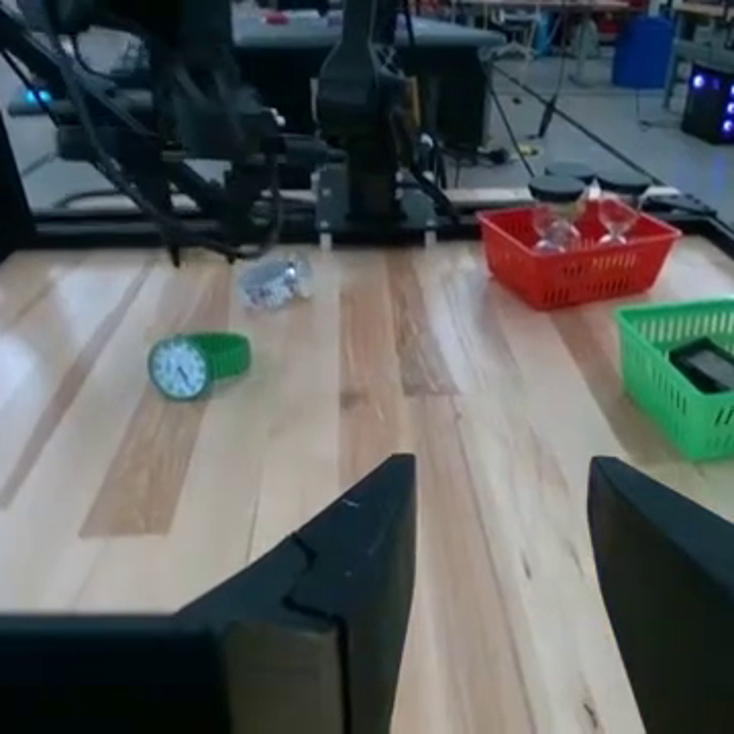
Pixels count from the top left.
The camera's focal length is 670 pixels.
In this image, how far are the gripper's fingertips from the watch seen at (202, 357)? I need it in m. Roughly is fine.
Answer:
0.37 metres
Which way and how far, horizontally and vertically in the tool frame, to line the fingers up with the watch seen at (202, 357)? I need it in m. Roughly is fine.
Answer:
left: 0.17 metres, then down: 0.09 metres
